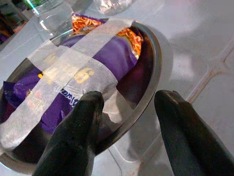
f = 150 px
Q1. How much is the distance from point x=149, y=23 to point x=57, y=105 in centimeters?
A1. 14.6

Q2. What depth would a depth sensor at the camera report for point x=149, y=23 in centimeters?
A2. 18.6

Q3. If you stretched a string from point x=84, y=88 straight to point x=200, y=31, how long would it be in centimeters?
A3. 12.5

